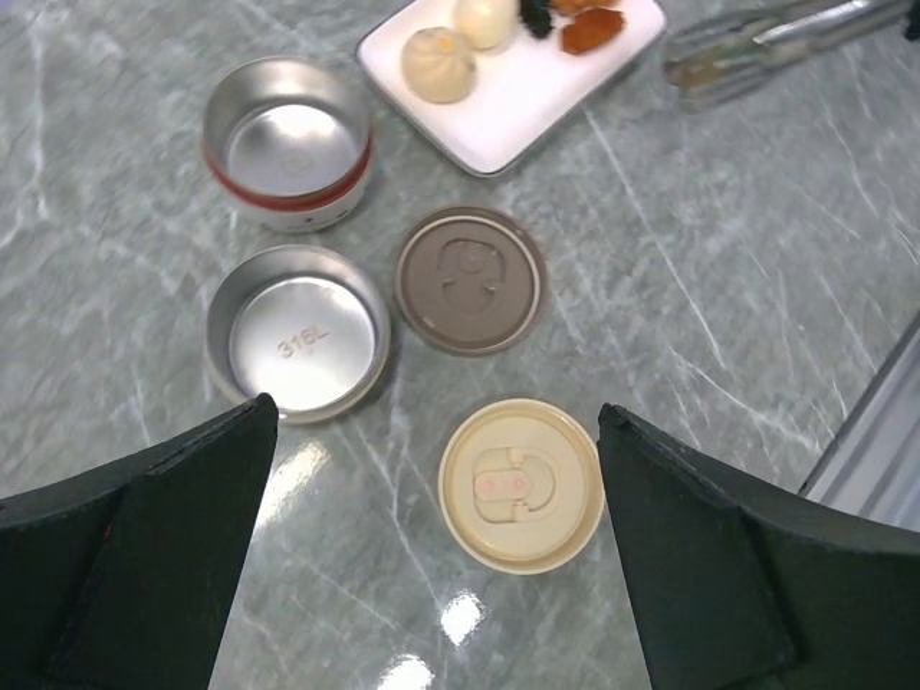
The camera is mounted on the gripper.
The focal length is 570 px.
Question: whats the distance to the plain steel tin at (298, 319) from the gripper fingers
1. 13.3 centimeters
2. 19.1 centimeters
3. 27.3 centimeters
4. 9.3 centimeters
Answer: 3. 27.3 centimeters

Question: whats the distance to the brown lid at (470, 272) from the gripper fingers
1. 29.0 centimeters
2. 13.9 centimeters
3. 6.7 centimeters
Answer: 1. 29.0 centimeters

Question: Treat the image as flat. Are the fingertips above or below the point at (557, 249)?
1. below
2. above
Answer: 1. below

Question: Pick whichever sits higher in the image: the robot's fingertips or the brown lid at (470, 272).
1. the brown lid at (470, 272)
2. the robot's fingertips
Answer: 1. the brown lid at (470, 272)

